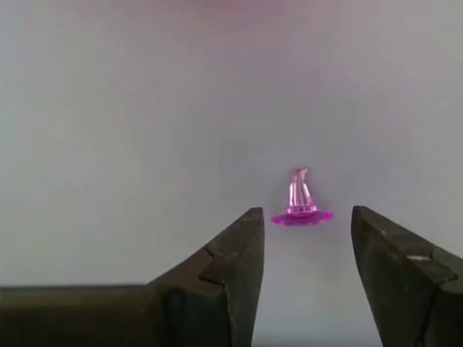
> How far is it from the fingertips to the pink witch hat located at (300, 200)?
Roughly 0.7 inches.
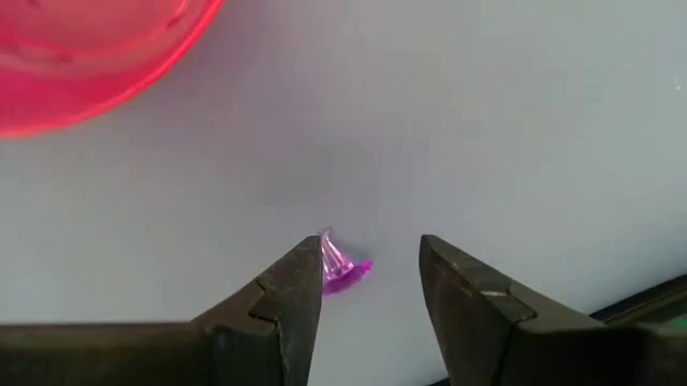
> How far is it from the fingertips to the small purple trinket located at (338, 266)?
Roughly 1.3 inches.
